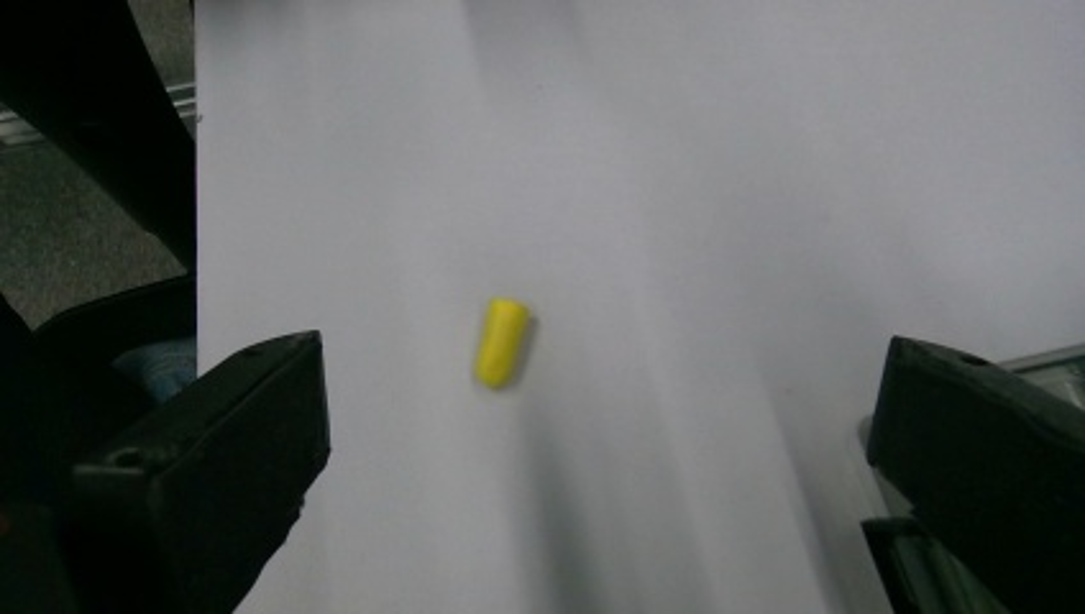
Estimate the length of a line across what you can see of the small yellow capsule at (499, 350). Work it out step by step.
Physical size ≈ 2.5 cm
Endpoints: (491, 384), (512, 300)
Size in pixels = √((512 − 491)² + (384 − 300)²) = 87 px
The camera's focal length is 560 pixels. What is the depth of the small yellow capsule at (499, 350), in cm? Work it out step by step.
Depth = focal length × physical size ÷ size in pixels = 560 × 2.5 ÷ 87 = 16.1 cm
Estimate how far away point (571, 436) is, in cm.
15.9
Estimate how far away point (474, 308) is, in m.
0.17
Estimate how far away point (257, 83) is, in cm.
21.2
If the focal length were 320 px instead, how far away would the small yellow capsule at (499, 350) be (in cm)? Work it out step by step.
Depth = focal length × physical size ÷ size in pixels = 320 × 2.5 ÷ 87 = 9.2 cm
